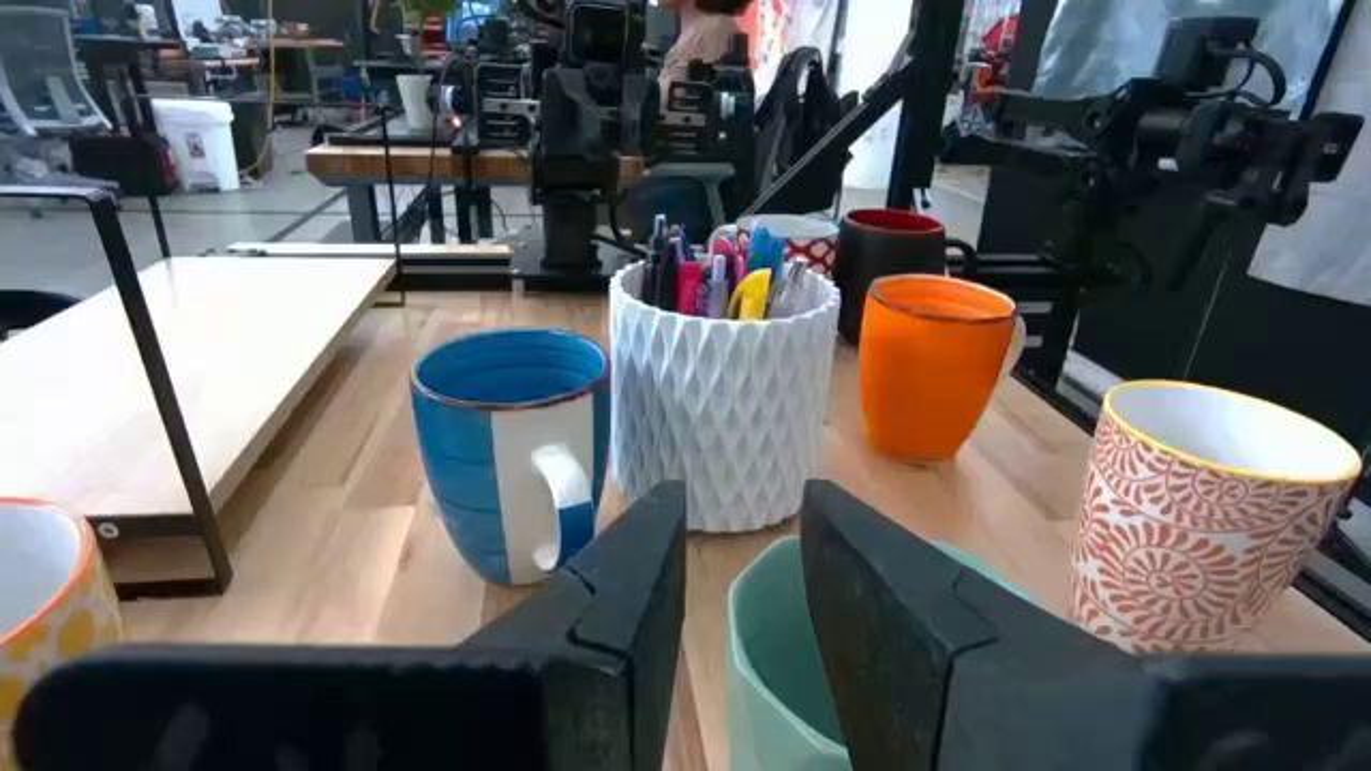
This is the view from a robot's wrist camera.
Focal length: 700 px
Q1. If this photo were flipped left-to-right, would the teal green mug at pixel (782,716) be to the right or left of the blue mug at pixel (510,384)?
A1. left

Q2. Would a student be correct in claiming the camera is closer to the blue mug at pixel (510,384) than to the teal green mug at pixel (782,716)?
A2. no

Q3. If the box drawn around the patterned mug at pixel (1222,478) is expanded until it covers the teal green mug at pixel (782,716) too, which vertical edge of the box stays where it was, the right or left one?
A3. right

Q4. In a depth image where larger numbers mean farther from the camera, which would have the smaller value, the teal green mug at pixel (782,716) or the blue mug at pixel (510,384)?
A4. the teal green mug

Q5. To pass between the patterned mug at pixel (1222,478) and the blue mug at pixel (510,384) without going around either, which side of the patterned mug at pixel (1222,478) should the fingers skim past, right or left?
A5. left

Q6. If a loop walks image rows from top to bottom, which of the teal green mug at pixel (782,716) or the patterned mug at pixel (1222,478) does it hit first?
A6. the patterned mug

